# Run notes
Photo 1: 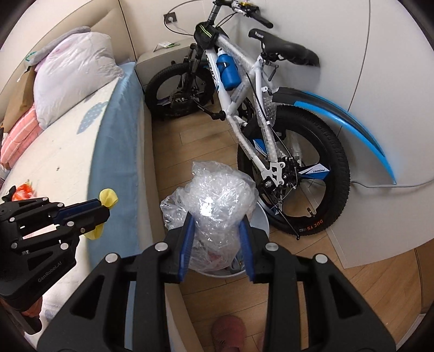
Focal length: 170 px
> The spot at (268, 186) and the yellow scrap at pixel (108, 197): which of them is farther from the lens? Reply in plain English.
In this photo, of the spot at (268, 186) and the yellow scrap at pixel (108, 197), the more distant one is the spot at (268, 186).
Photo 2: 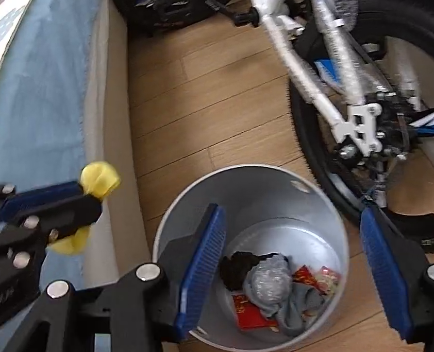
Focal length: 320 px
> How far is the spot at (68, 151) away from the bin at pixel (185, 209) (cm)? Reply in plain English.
The distance separating the spot at (68, 151) and the bin at pixel (185, 209) is roughly 17.6 cm.
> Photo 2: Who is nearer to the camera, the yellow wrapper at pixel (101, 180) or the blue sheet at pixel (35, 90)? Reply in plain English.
In the depth comparison of the yellow wrapper at pixel (101, 180) and the blue sheet at pixel (35, 90), the closer one is the yellow wrapper.
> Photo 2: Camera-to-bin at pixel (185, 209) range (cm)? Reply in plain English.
The camera sees the bin at pixel (185, 209) at a depth of 41.0 cm.
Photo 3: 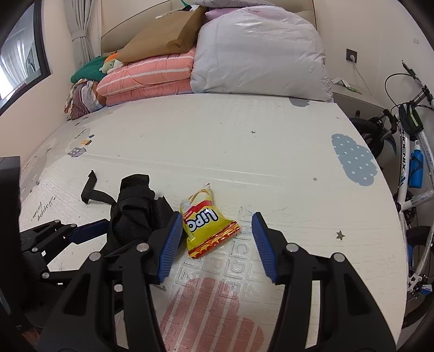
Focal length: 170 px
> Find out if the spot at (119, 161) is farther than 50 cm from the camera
No
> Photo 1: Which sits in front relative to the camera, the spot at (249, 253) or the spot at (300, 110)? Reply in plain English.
The spot at (249, 253) and the spot at (300, 110) differ in depth, and the closer of them is the spot at (249, 253).
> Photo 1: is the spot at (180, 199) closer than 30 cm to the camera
Yes
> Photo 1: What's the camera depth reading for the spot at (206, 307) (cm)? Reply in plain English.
From the lens, the spot at (206, 307) is about 47.1 cm away.
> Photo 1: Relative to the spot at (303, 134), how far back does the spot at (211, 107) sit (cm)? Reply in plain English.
The distance from the camera to the spot at (211, 107) exceeds that to the spot at (303, 134) by 70.6 cm.
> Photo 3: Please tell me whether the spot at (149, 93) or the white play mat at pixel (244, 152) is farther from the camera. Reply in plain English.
For the spot at (149, 93) versus the white play mat at pixel (244, 152), the deeper object is the spot at (149, 93).
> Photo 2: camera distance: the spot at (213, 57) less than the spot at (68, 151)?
No
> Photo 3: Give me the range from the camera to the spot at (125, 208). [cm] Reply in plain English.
The distance between the lens and the spot at (125, 208) is 15.7 cm.
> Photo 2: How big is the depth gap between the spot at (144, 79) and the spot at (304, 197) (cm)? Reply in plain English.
Compared with the spot at (304, 197), the spot at (144, 79) is farther from the lens by 56.0 cm.
